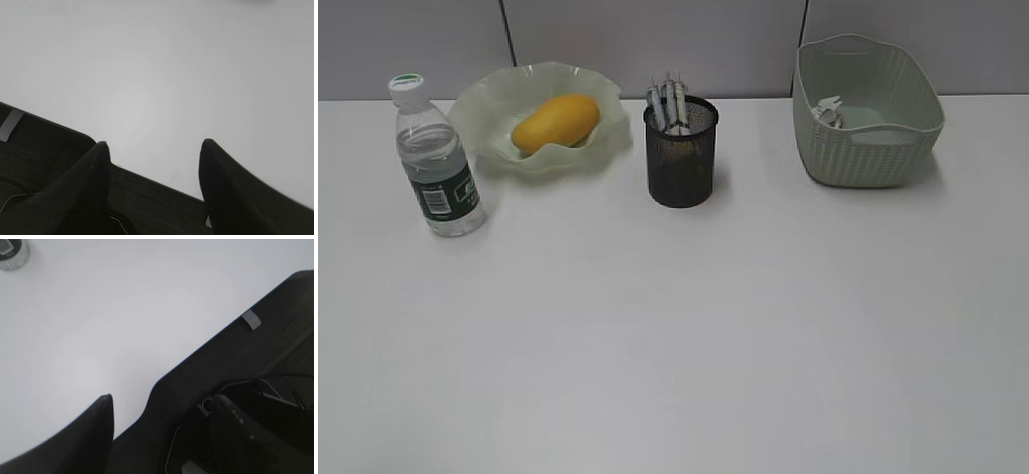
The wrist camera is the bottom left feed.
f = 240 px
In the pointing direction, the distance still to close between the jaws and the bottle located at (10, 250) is 0.266 metres.
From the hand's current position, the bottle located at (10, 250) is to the left.
